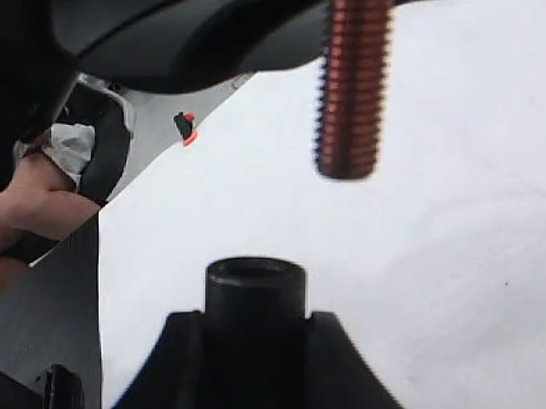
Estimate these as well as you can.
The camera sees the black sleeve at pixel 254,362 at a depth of 11.3 cm.
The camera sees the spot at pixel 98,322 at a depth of 54.7 cm.
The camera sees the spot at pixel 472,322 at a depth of 31.7 cm.
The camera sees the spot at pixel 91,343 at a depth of 53.2 cm.
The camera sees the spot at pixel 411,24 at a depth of 52.8 cm.
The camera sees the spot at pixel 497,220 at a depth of 34.6 cm.
